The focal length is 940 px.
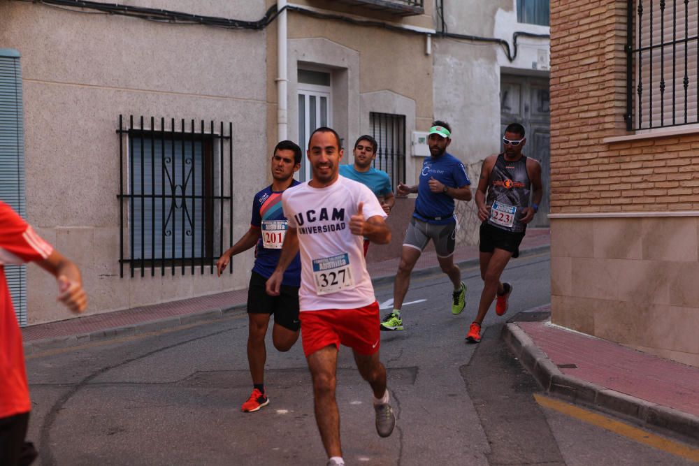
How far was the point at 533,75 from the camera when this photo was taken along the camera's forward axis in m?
20.3

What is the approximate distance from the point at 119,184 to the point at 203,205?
57.9 inches

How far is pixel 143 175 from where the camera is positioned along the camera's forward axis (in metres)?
12.8

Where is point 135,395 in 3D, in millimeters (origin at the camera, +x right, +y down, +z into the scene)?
(-1600, 1220, 7070)

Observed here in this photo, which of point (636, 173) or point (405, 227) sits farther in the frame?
point (405, 227)

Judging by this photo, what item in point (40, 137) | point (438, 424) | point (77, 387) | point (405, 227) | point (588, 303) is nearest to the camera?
point (438, 424)

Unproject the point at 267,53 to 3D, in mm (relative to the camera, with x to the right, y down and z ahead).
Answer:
(-1259, -2755, 14469)

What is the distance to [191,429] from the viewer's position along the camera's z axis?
5984 millimetres

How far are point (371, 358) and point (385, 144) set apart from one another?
1211 centimetres

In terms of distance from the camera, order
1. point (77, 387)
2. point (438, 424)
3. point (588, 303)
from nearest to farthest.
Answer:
point (438, 424)
point (77, 387)
point (588, 303)

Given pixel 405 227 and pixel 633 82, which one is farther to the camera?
pixel 405 227

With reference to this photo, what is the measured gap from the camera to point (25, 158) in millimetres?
11570

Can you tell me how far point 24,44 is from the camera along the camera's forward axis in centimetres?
1155

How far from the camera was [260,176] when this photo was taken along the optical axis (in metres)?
14.3

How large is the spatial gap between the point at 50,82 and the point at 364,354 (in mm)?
7926

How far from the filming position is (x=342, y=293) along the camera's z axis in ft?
16.9

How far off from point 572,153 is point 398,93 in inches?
329

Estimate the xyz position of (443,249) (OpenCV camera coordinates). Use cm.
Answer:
(97, 17, 970)

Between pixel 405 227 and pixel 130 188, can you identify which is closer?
pixel 130 188

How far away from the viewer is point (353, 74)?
16.2m

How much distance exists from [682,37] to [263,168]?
24.5 ft

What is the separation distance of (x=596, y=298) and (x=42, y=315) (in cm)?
669

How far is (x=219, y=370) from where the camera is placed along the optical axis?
26.2 ft
